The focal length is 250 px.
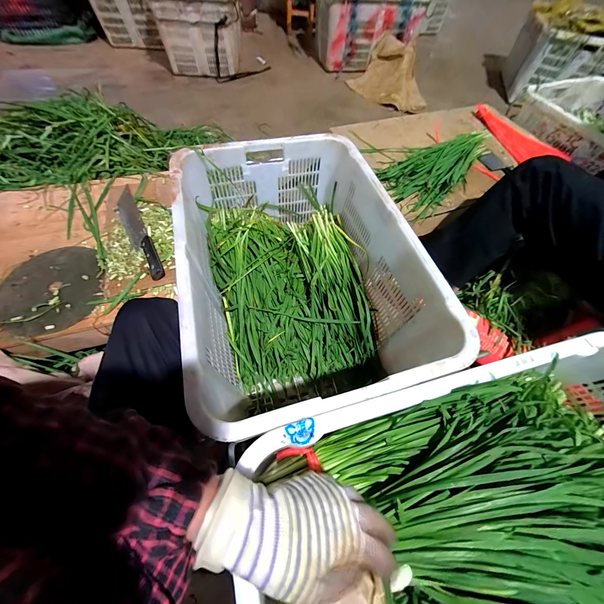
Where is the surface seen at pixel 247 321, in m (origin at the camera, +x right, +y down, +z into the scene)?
(-0.141, 0.050, 0.655)

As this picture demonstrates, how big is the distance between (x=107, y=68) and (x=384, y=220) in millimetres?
1743

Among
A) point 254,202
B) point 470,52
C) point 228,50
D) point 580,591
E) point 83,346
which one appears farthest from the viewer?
point 470,52

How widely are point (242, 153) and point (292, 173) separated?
15.2 cm

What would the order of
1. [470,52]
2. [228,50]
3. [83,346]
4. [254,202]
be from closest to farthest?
1. [83,346]
2. [254,202]
3. [228,50]
4. [470,52]

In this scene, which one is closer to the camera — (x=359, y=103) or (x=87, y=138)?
(x=87, y=138)

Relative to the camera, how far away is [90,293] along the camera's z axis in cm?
51.1

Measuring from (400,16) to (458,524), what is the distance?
2.039 meters

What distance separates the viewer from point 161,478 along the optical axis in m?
0.216

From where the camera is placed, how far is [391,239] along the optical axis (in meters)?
0.570

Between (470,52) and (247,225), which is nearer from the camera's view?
(247,225)

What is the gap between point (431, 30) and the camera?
1.749m

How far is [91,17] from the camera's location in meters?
1.465

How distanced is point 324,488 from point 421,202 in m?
0.696

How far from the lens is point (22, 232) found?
0.579 metres

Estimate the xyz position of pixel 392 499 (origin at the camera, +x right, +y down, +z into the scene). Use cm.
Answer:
(11.2, 24.4, 31.5)

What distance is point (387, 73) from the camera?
139.5cm

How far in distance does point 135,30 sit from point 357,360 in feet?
6.996

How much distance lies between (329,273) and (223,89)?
1.425 metres

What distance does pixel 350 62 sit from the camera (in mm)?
1438

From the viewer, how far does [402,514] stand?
305 millimetres

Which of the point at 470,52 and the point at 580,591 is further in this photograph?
the point at 470,52

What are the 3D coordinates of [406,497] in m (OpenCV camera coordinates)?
(0.128, 0.239, 0.312)
